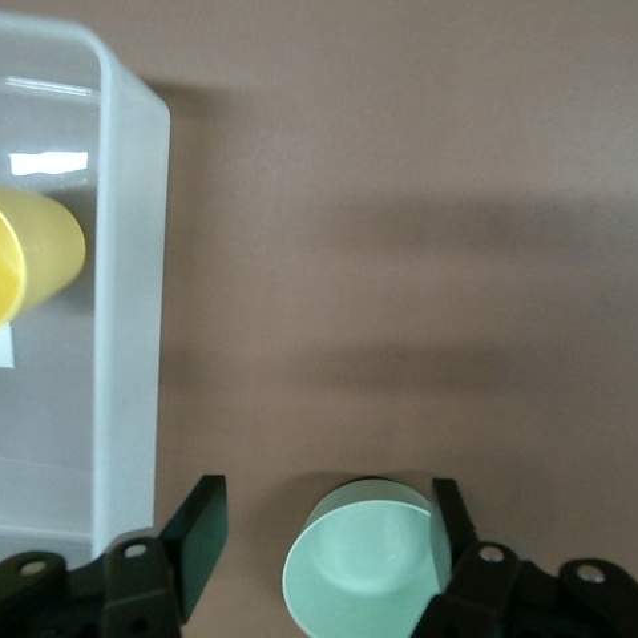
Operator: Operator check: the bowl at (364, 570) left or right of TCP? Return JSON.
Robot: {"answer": "right"}
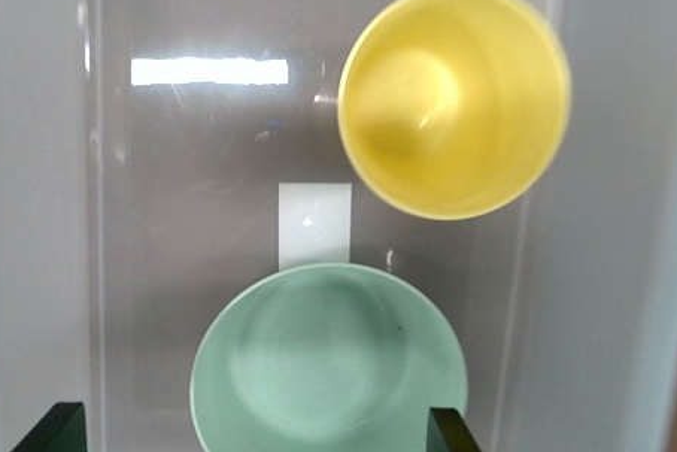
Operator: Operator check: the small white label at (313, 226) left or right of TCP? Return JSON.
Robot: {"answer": "right"}
